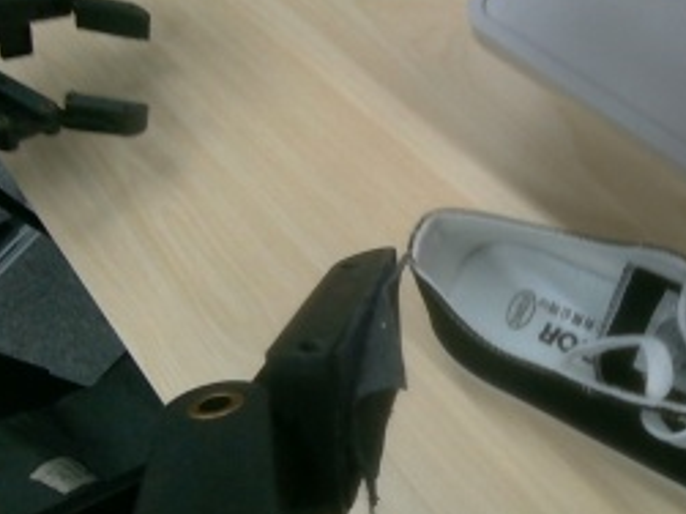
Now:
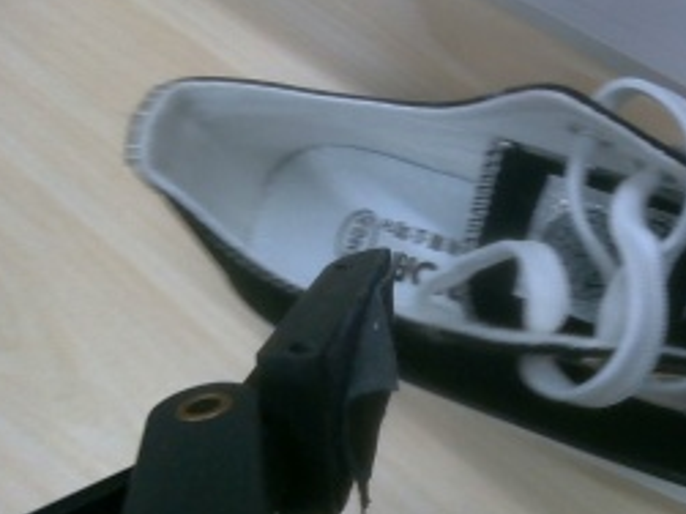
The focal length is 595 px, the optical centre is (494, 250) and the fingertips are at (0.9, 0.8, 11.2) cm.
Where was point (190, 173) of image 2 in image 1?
[430, 264]
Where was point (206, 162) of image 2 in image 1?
[437, 255]
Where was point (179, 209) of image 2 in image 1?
[424, 289]
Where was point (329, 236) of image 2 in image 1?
[501, 307]
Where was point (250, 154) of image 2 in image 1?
[458, 248]
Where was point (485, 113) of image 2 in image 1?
[627, 252]
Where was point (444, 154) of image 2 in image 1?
[591, 261]
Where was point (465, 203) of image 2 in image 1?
[605, 299]
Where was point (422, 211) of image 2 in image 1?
[571, 297]
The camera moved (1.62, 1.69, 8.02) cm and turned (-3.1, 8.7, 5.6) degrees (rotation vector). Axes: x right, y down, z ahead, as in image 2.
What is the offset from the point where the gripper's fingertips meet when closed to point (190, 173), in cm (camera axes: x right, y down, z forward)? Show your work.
Match in image 1: (430, 264)
Lens distortion: small
Without the rotation = (430, 264) rotated by (3.1, -8.7, -5.6) degrees = (337, 243)
Parallax in x = 337 - 190 = 147 px
Pixels from centre = 337 - 494 = -157 px
Depth = (focal length * move right - pixels from centre * move ahead) / parallax = (595 * 1.62 - (-157) * 8.02) / 147 = (963.9 - (-1259.14)) / 147 = 2223.04 / 147 = 15.1 cm
Right of the camera = (x - centre x) * depth / focal length = (190 - 494) * 15.1 / 595 = -7.7 cm
Down from the camera = (y - centre y) * depth / focal length = (173 - 250) * 15.1 / 595 = -2.0 cm
Offset = (right, down, depth) - fingertips = (-7.7, -2.0, 15.1) - (0.9, 0.8, 11.2) = (-8.6, -2.8, 3.9) cm
Between the fingers? no
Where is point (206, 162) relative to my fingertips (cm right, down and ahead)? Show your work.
Match in image 1: (437, 255)
Lens distortion: small
Without the rotation = (437, 255) rotated by (3.1, -8.7, -5.6) degrees = (343, 233)
Parallax in x = 343 - 206 = 137 px
Pixels from centre = 343 - 494 = -151 px
Depth = (focal length * move right - pixels from centre * move ahead) / parallax = (595 * 1.62 - (-151) * 8.02) / 137 = (963.9 - (-1211.02)) / 137 = 2174.92 / 137 = 15.9 cm
Right of the camera = (x - centre x) * depth / focal length = (206 - 494) * 15.9 / 595 = -7.7 cm
Down from the camera = (y - centre y) * depth / focal length = (162 - 250) * 15.9 / 595 = -2.4 cm
Offset = (right, down, depth) - fingertips = (-7.7, -2.4, 15.9) - (0.9, 0.8, 11.2) = (-8.6, -3.2, 4.7) cm
Between the fingers? no
